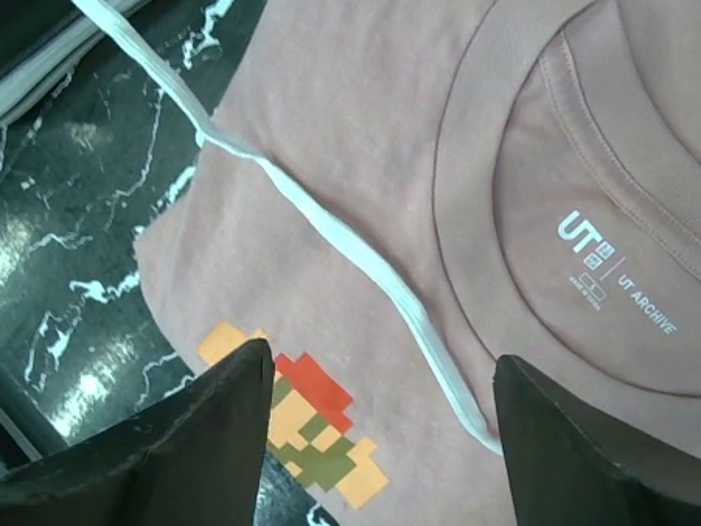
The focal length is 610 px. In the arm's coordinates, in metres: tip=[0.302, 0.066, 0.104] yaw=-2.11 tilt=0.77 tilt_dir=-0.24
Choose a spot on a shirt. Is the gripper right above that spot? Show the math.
Shirt: pixel (627, 111)
Going straight down, the gripper lands at: (442, 307)
Offset right in the picture ≈ 0.063 m
Offset up in the picture ≈ 0.070 m
Picture right, in the arm's axes = (cos(yaw), sin(yaw)) = (cos(-2.11), sin(-2.11)) = (-0.513, -0.858)
Picture up, in the arm's axes = (-sin(yaw), cos(yaw)) = (0.858, -0.513)
Move = offset right * picture right + offset up * picture up = 0.063 * (-0.513, -0.858) + 0.070 * (0.858, -0.513) = (0.028, -0.090) m
Target = tip + move = (0.302, 0.066) + (0.028, -0.090) = (0.330, -0.024) m
Length of the move = sqrt(0.028^2 + (-0.090)^2) = 0.094 m
Lined up (within 0.02 m)? 0.094 >= 0.02, so no
